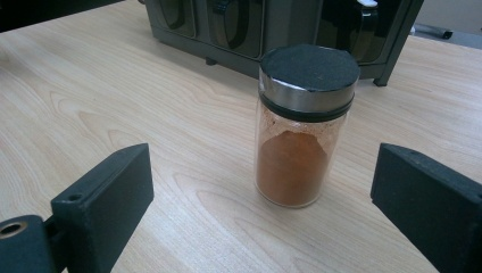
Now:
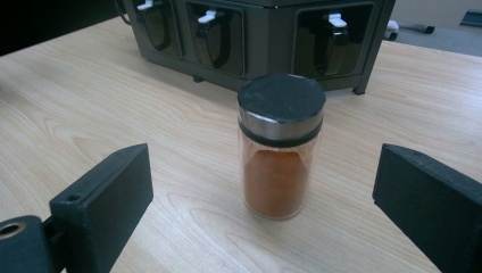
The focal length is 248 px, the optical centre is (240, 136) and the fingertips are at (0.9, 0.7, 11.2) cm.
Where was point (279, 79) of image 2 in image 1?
[307, 49]
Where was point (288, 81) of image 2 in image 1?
[317, 51]
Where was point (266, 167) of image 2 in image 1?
[286, 145]
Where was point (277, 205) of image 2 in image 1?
[293, 191]
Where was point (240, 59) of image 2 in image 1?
[257, 40]
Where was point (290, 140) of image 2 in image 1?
[318, 113]
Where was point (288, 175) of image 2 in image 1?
[309, 156]
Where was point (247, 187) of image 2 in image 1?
[261, 169]
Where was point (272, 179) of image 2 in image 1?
[291, 159]
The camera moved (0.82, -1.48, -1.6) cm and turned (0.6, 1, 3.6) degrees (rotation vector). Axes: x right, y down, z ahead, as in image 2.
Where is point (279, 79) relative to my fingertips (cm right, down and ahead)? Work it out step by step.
Same point in image 1: (307, 49)
Lens distortion: small
Corrected for the turn = (307, 49) rotated by (-0.6, -1, -3.6) degrees = (297, 48)
Disparity in y = 48 - 79 = -31 px
Pixels from centre = 48 - 136 = -88 px
Depth = (focal length * move down - pixels from centre * move ahead) / disparity = (248 * (-1.48) - (-88) * (-1.6)) / (-31) = (-367.04 - 140.8) / (-31) = -507.84 / (-31) = 16.4 cm
Right of the camera = (x - centre x) * depth / focal length = (279 - 240) * 16.4 / 248 = 2.6 cm
Down from the camera = (y - centre y) * depth / focal length = (79 - 136) * 16.4 / 248 = -3.8 cm
From the fingertips = (right, down, depth) - fingertips = (2.6, -3.8, 16.4) - (0.9, 0.7, 11.2) = (1.7, -4.5, 5.2) cm
Between the fingers? no
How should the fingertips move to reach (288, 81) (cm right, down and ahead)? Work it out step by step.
Same point in image 1: (317, 51)
Lens distortion: small
Corrected for the turn = (317, 51) rotated by (-0.6, -1, -3.6) degrees = (307, 50)
Disparity in y = 50 - 81 = -31 px
Pixels from centre = 50 - 136 = -86 px
Depth = (focal length * move down - pixels from centre * move ahead) / disparity = (248 * (-1.48) - (-86) * (-1.6)) / (-31) = (-367.04 - 137.6) / (-31) = -504.64 / (-31) = 16.3 cm
Right of the camera = (x - centre x) * depth / focal length = (288 - 240) * 16.3 / 248 = 3.2 cm
Down from the camera = (y - centre y) * depth / focal length = (81 - 136) * 16.3 / 248 = -3.6 cm
From the fingertips = (right, down, depth) - fingertips = (3.2, -3.6, 16.3) - (0.9, 0.7, 11.2) = (2.3, -4.3, 5.1) cm
Between the fingers? no
